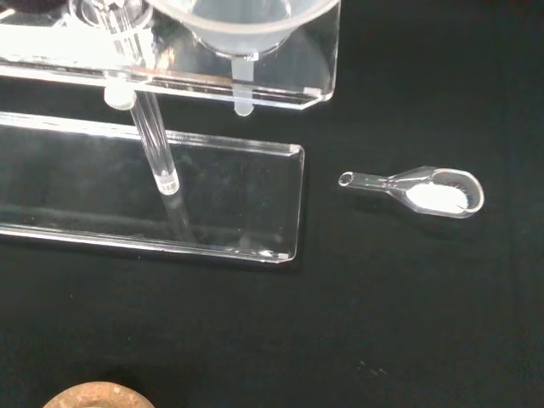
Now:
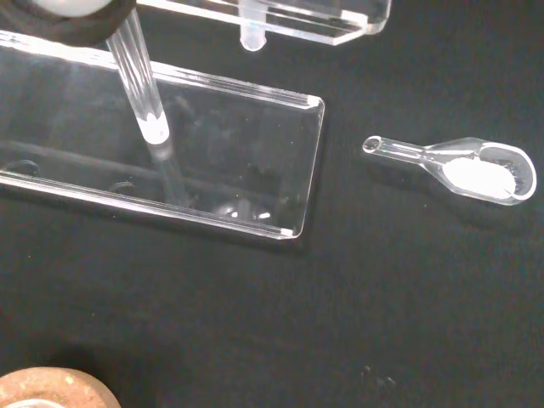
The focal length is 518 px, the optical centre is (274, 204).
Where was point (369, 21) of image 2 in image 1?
[322, 93]
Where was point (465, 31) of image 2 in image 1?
[412, 82]
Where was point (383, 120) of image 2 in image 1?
[353, 158]
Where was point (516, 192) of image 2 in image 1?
[468, 207]
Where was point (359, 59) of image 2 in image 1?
[328, 111]
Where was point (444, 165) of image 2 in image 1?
[406, 190]
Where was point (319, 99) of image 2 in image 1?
[299, 147]
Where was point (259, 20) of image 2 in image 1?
[247, 98]
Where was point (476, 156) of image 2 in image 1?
[430, 181]
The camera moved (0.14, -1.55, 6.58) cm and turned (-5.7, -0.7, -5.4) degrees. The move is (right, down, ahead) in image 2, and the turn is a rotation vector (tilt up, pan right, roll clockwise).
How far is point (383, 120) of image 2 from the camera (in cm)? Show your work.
Match in image 1: (353, 158)
Lens distortion: small
With the camera's turn undone = (353, 158) rotated by (5.7, 0.7, 5.4) degrees = (367, 113)
Parallax in x = 367 - 383 = -16 px
Pixels from centre = 367 - 274 = 93 px
Depth = (focal length * move right - pixels from centre * move ahead) / parallax = (518 * 0.14 - 93 * 6.58) / (-16) = (72.52 - 611.94) / (-16) = -539.42 / (-16) = 33.7 cm
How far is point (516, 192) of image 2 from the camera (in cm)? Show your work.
Match in image 1: (468, 207)
Lens distortion: small
With the camera's turn undone = (468, 207) rotated by (5.7, 0.7, 5.4) degrees = (477, 174)
Parallax in x = 477 - 516 = -39 px
Pixels from centre = 477 - 274 = 203 px
Depth = (focal length * move right - pixels from centre * move ahead) / parallax = (518 * 0.14 - 203 * 6.58) / (-39) = (72.52 - 1335.74) / (-39) = -1263.22 / (-39) = 32.4 cm
